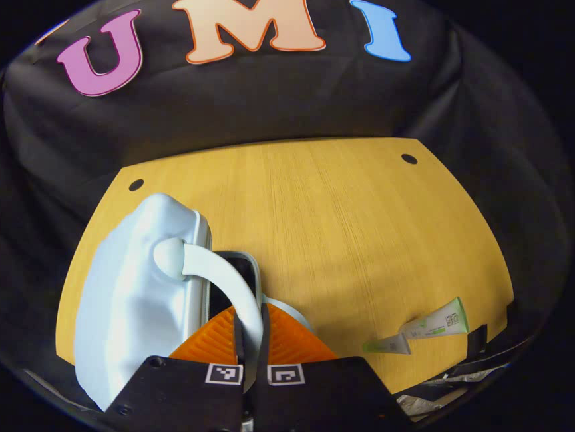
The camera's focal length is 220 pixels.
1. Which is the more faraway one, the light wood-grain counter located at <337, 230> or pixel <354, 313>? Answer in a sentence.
Between the light wood-grain counter located at <337, 230> and pixel <354, 313>, the more distant from the lens is the light wood-grain counter located at <337, 230>.
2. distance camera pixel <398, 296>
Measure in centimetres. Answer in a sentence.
The camera sees pixel <398, 296> at a depth of 29.0 centimetres.
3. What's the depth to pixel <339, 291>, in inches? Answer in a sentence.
Pixel <339, 291> lies at roughly 11.9 inches from the camera.
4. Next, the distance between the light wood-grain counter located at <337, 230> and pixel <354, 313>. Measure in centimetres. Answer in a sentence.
The distance separating the light wood-grain counter located at <337, 230> and pixel <354, 313> is roughly 16.6 centimetres.
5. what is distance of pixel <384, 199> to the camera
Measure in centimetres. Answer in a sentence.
In camera coordinates, pixel <384, 199> has a depth of 42.6 centimetres.
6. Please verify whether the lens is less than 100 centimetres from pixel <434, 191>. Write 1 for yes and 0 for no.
1
